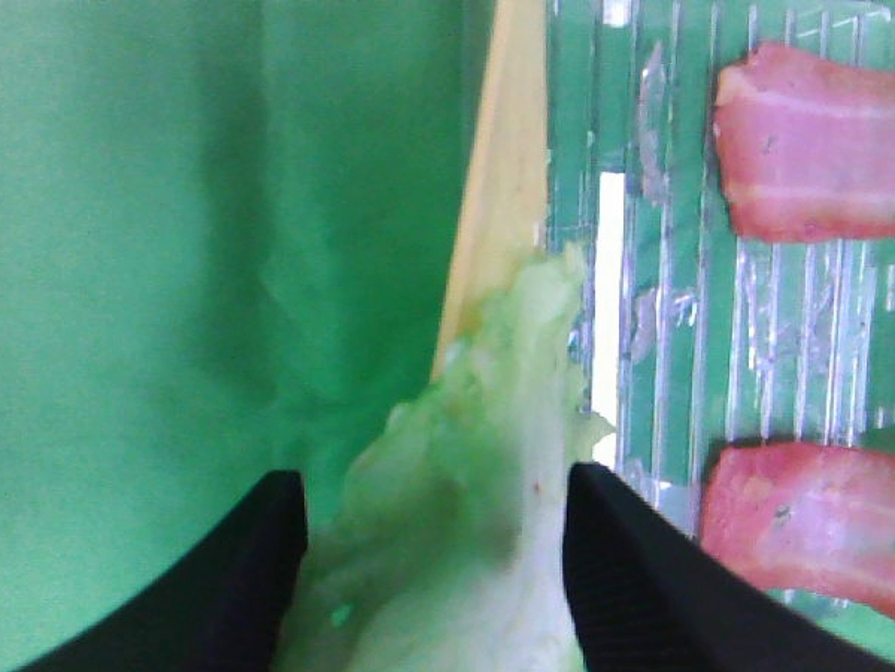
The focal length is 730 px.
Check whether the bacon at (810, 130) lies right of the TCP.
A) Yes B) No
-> A
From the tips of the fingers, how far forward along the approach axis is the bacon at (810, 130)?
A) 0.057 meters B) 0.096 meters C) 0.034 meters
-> B
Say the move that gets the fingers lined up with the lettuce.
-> 0.000 meters left / 0.007 meters down
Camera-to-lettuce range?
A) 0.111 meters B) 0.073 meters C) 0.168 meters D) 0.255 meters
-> A
